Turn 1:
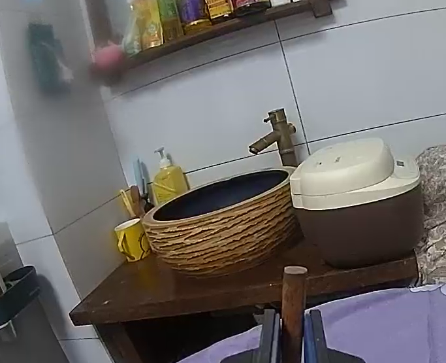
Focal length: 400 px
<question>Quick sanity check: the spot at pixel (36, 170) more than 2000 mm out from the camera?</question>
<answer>No</answer>
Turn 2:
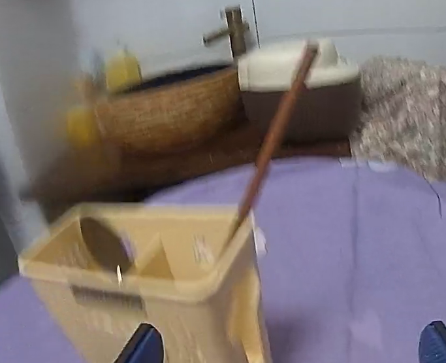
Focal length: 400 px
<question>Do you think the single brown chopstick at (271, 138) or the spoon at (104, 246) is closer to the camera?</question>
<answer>The single brown chopstick</answer>
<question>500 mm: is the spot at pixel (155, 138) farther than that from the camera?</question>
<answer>Yes</answer>
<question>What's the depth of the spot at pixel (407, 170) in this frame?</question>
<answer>~536 mm</answer>
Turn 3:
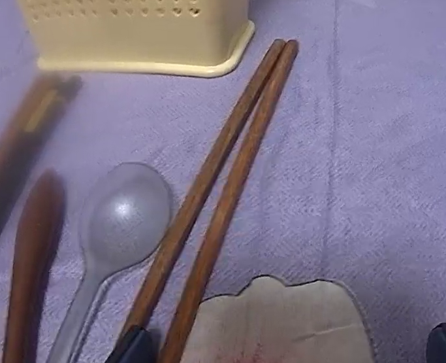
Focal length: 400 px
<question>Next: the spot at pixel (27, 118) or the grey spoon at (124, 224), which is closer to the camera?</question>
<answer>The grey spoon at (124, 224)</answer>
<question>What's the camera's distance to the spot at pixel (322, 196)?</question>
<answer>~150 mm</answer>
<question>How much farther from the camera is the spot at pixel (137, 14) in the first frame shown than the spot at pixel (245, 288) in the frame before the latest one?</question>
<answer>863 mm</answer>
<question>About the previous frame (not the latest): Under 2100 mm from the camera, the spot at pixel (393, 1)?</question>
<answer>Yes</answer>
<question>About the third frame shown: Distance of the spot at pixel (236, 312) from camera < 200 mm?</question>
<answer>Yes</answer>
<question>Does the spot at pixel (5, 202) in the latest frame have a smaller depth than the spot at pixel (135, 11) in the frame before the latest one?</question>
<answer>Yes</answer>
